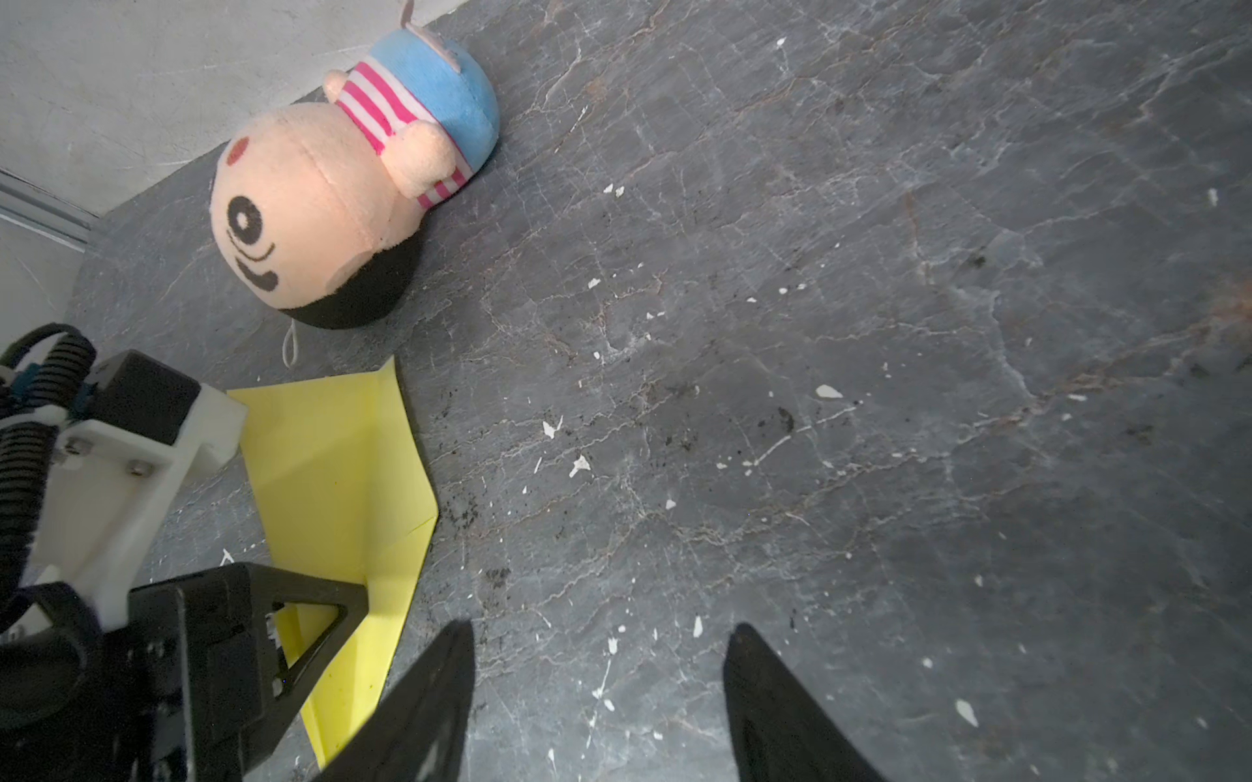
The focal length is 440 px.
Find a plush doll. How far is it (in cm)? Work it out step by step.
Location: (332, 174)
Edges: (249, 286), (474, 61)
Size in the image = √((474 − 249)² + (286 − 61)²) = 318 px
Physical size ≈ 16.4 cm
Distance = focal length × physical size / size in the image = 440 × 16.4 / 318 = 22.7 cm
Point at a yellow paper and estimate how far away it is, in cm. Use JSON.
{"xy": [336, 476], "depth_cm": 23.5}
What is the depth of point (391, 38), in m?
0.24
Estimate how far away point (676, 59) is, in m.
0.25
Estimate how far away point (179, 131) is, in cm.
45.7
